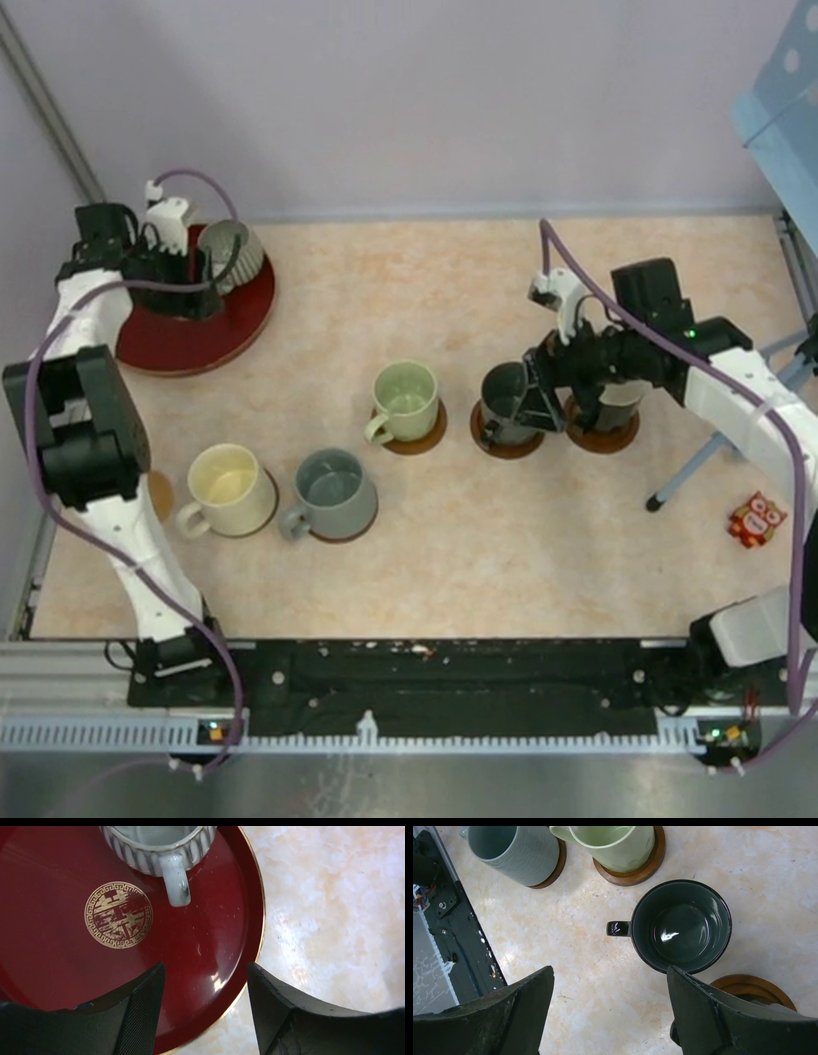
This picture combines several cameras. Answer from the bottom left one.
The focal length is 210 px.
The vector from the spot at pixel (300,843) to the dark red tray at (57,964) has a length of 30.0 centimeters.
The vector from the spot at pixel (218,905) to the spot at pixel (334,932) has a length of 14.9 centimeters.
The vector from the spot at pixel (276,1002) to the spot at pixel (134,958) has a length of 17.2 centimeters.
